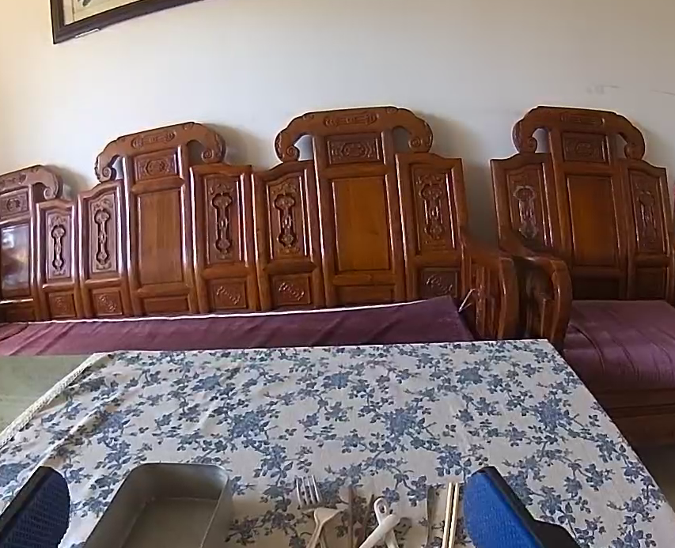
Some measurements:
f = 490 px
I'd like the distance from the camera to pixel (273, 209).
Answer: 1.64m
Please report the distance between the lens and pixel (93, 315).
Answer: 1.71m
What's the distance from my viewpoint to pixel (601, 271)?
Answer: 1.51m
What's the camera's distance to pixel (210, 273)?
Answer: 1.66m
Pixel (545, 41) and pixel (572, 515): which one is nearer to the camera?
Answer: pixel (572, 515)
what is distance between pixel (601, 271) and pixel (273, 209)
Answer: 1.15m
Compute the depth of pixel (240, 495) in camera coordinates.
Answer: 0.53m
